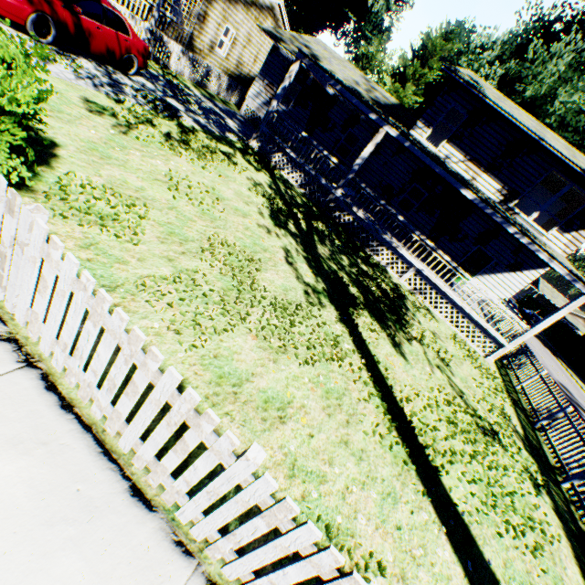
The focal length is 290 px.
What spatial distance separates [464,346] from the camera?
12.2 metres

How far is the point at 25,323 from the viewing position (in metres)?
2.76

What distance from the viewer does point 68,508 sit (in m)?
2.12

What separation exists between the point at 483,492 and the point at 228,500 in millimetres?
5827

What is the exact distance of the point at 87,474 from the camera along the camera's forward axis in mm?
2311

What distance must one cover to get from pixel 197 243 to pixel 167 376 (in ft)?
13.5

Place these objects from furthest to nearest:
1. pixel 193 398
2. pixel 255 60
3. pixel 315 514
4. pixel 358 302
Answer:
pixel 255 60, pixel 358 302, pixel 315 514, pixel 193 398

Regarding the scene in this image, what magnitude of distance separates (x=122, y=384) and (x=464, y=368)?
34.9 feet

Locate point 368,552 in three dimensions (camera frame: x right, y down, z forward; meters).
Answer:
(0.88, 2.98, 3.36)

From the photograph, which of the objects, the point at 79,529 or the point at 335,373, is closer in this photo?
the point at 79,529

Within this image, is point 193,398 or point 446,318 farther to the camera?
point 446,318

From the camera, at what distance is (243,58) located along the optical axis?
21.1m

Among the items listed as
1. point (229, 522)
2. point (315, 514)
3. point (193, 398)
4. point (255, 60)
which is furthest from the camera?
point (255, 60)

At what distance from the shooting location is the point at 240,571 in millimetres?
2270

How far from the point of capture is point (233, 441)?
1.93m

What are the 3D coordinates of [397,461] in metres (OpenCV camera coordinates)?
(1.70, 2.73, 4.74)

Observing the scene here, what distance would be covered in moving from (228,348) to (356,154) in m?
16.7

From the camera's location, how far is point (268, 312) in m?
5.52

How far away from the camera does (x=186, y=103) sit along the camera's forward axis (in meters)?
13.0

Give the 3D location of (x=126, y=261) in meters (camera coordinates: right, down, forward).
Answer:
(-2.43, -0.45, 4.28)

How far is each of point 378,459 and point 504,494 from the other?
3462 mm

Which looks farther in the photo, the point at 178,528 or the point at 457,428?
the point at 457,428

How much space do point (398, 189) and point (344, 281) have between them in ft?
35.3
